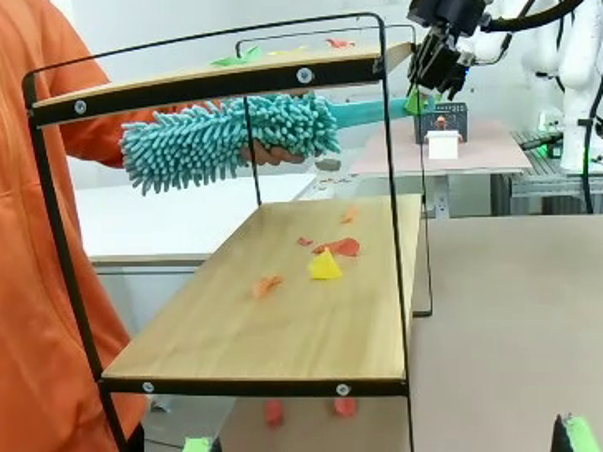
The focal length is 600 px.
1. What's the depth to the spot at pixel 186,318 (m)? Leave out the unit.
0.439
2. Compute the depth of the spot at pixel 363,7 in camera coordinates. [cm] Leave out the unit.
341.3
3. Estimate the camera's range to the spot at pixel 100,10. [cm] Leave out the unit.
201.2
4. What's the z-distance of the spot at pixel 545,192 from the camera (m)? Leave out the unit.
1.882
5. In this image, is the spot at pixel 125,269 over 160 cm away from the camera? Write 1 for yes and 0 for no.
0
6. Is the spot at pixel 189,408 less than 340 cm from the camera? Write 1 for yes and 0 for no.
1
